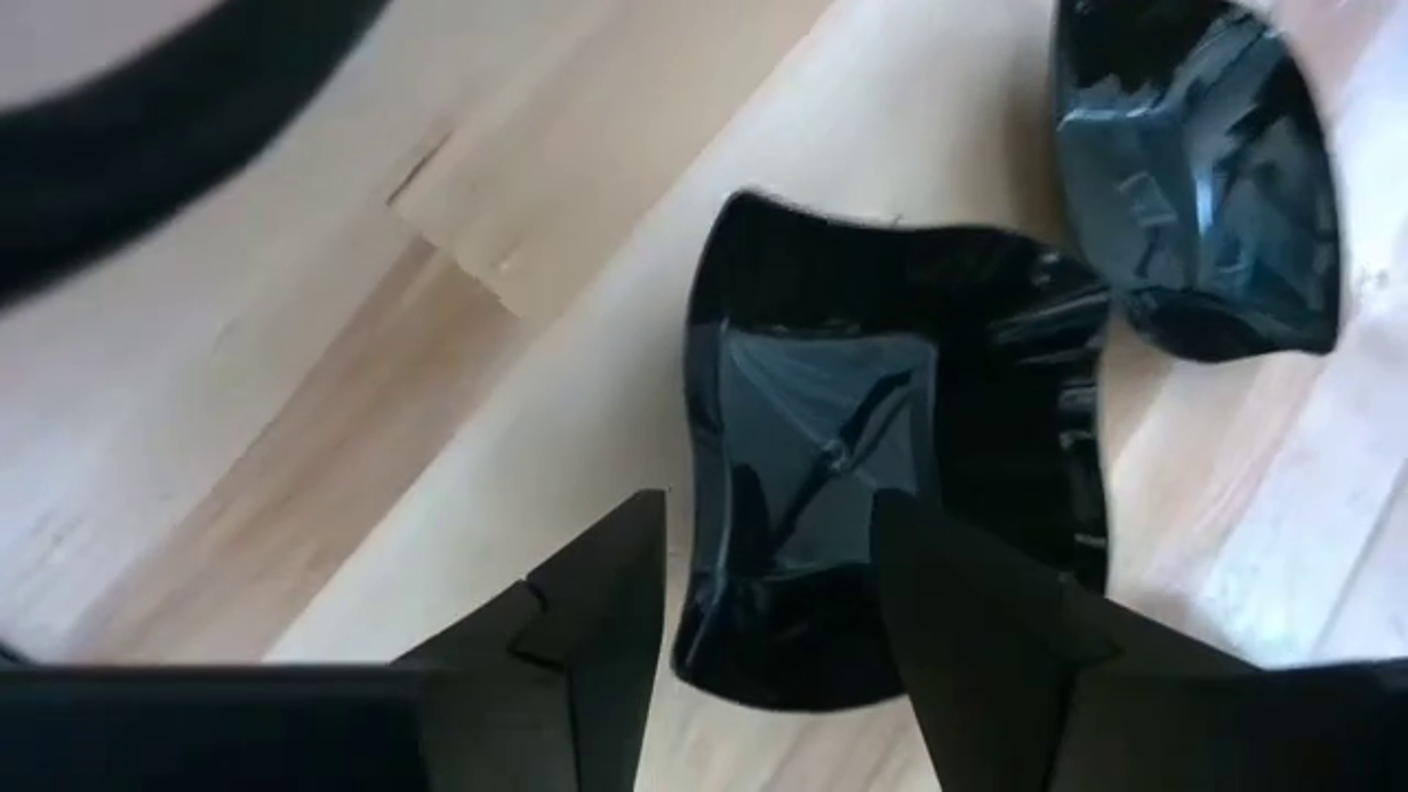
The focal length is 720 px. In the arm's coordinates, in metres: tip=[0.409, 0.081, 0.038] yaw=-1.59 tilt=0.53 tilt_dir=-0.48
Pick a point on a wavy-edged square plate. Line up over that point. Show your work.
Wavy-edged square plate: pixel (892, 471)
Going straight down, the gripper lands at: (744, 522)
Error right in the image ≈ 0.030 m
Error up in the image ≈ 0.009 m
Image right, in the arm's axes = (cos(yaw), sin(yaw)) = (cos(-1.59), sin(-1.59)) = (-0.019, -1.000)
Image up, in the arm's axes = (-sin(yaw), cos(yaw)) = (1.000, -0.019)
Move = error right * image right + error up * image up = 0.030 * (-0.019, -1.000) + 0.009 * (1.000, -0.019) = (0.008, -0.030) m
New position = tip + move = (0.409, 0.081) + (0.008, -0.030) = (0.417, 0.051) m
Distance to move = sqrt(0.008^2 + (-0.030)^2) = 0.031 m
Already lined up (within 0.02 m)? 0.031 >= 0.02, so no
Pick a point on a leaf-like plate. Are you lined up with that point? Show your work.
Leaf-like plate: pixel (1200, 177)
Going straight down, the gripper lands at: (744, 522)
Error right in the image ≈ 0.117 m
Error up in the image ≈ 0.080 m
Image right, in the arm's axes = (cos(yaw), sin(yaw)) = (cos(-1.59), sin(-1.59)) = (-0.019, -1.000)
Image up, in the arm's axes = (-sin(yaw), cos(yaw)) = (1.000, -0.019)
Move = error right * image right + error up * image up = 0.117 * (-0.019, -1.000) + 0.080 * (1.000, -0.019) = (0.078, -0.119) m
New position = tip + move = (0.409, 0.081) + (0.078, -0.119) = (0.487, -0.038) m
Distance to move = sqrt(0.078^2 + (-0.119)^2) = 0.142 m
Lined up (within 0.02 m)? 0.142 >= 0.02, so no
